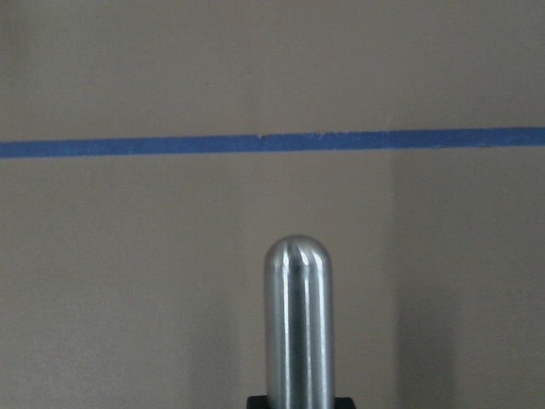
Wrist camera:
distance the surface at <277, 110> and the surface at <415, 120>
Somewhere around 75 mm.
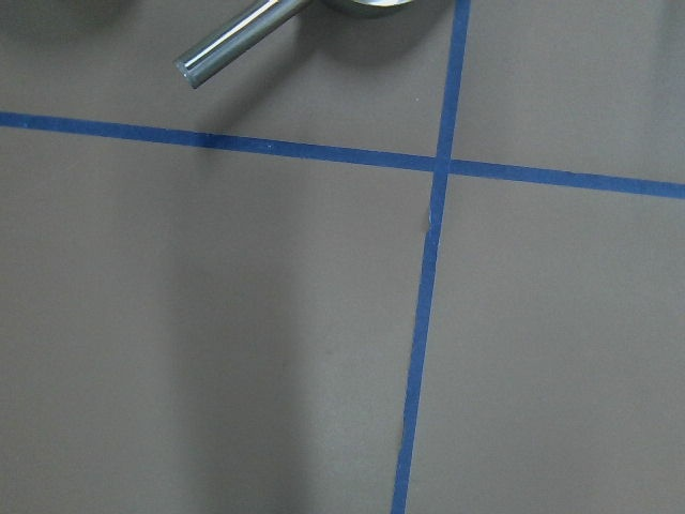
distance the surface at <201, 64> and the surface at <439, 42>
Somewhere around 157 mm.
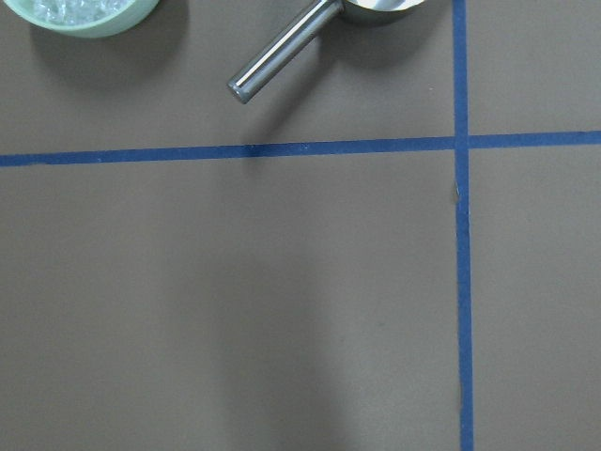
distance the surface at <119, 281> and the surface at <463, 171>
Somewhere around 285 mm.
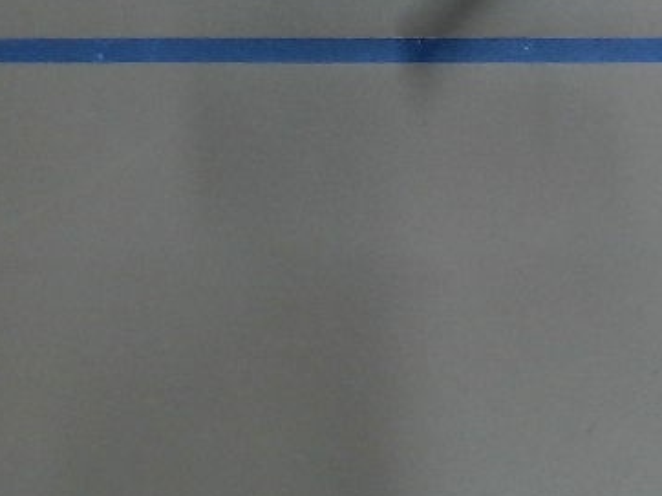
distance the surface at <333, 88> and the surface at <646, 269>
Somewhere around 143 mm.
